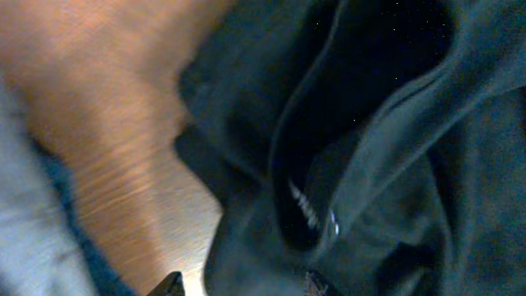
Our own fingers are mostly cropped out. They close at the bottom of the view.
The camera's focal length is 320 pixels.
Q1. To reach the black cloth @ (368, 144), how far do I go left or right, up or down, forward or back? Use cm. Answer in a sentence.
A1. It needs 5.3 cm to the right, 2.4 cm up and 5.8 cm forward.

